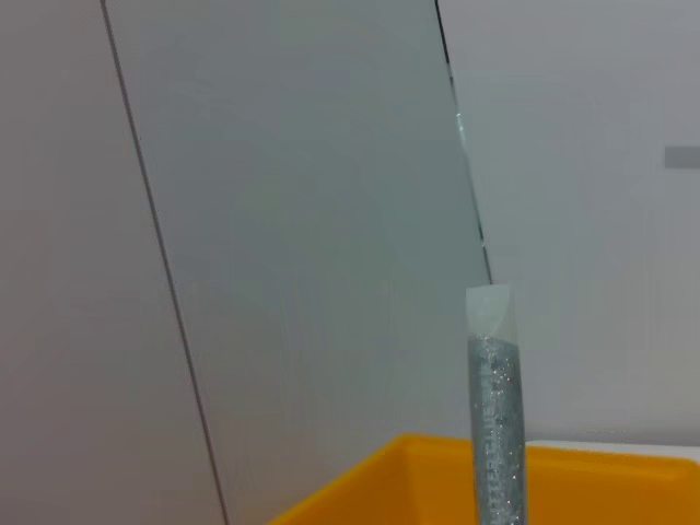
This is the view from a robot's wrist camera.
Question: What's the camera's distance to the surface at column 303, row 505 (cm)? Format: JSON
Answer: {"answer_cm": 38.6}

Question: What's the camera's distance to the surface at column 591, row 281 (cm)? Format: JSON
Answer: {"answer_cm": 66.5}

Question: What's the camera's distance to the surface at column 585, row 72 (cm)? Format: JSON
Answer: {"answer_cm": 63.4}

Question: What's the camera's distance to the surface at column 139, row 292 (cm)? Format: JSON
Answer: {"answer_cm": 38.0}

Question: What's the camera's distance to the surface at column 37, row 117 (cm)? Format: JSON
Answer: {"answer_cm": 35.1}

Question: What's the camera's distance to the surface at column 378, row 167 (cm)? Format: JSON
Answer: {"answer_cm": 58.6}

